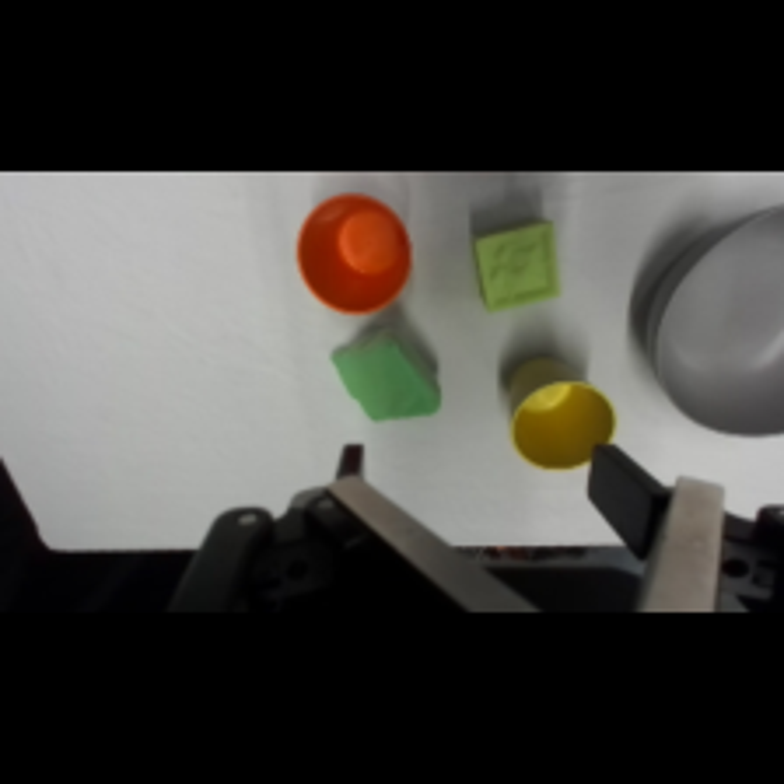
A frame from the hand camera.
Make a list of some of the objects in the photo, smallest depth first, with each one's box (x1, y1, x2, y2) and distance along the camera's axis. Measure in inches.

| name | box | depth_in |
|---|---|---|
| green block | [476, 224, 560, 312] | 12.5 |
| green block | [332, 332, 441, 420] | 14.4 |
| orange cup | [298, 196, 413, 315] | 14.5 |
| gray bowl | [648, 210, 784, 434] | 14.6 |
| yellow cup | [511, 357, 616, 469] | 15.5 |

